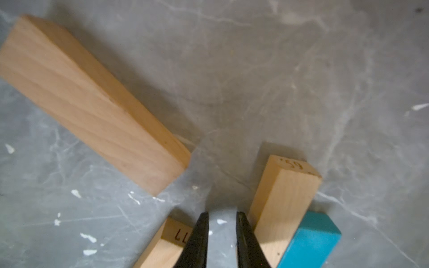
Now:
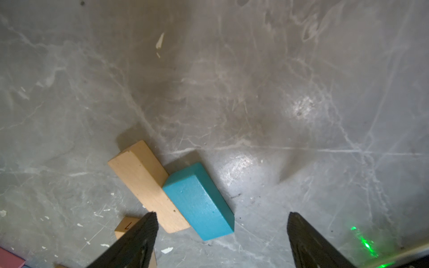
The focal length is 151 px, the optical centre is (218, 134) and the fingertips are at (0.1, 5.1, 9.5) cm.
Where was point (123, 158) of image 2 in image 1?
[303, 179]
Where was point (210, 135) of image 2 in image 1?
[360, 199]
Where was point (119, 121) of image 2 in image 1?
[308, 128]
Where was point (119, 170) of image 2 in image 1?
[283, 184]
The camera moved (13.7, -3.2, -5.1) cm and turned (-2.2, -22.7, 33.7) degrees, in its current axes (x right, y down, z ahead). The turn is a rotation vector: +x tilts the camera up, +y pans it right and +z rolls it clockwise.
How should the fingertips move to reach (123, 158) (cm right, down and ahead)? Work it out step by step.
Match in image 1: (303, 179)
Lens distortion: small
Without the rotation = (303, 179) rotated by (2.2, 22.7, -33.7) degrees = (424, 91)
Shift in x = 424 - 123 = 301 px
Pixels from centre = 424 - 218 = 206 px
Depth = (focal length × move right - pixels from centre × move ahead) / shift = (151 × 13.7 - 206 × (-5.1)) / 301 = (2068.7 - (-1050.6)) / 301 = 3119.3 / 301 = 10.4 cm
Right of the camera ≈ -6.6 cm
Down from the camera ≈ 1.5 cm
Offset = (right, down, depth) - fingertips = (-6.6, 1.5, 10.4) - (0.1, 5.1, 9.5) = (-6.7, -3.6, 0.9) cm
Between the fingers? no
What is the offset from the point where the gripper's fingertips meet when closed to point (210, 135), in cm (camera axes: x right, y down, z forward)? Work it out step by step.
Match in image 1: (360, 199)
Lens distortion: small
Without the rotation = (360, 199) rotated by (2.2, 22.7, -33.7) degrees = (583, 53)
Shift in x = 583 - 210 = 373 px
Pixels from centre = 583 - 218 = 365 px
Depth = (focal length × move right - pixels from centre × move ahead) / shift = (151 × 13.7 - 365 × (-5.1)) / 373 = (2068.7 - (-1861.5)) / 373 = 3930.2 / 373 = 10.5 cm
Right of the camera = (x - centre x) × depth / focal length = (210 - 218) × 10.5 / 151 = -0.6 cm
Down from the camera = (y - centre y) × depth / focal length = (135 - 134) × 10.5 / 151 = 0.1 cm
Offset = (right, down, depth) - fingertips = (-0.6, 0.1, 10.5) - (0.1, 5.1, 9.5) = (-0.7, -5.0, 1.0) cm
Between the fingers? no
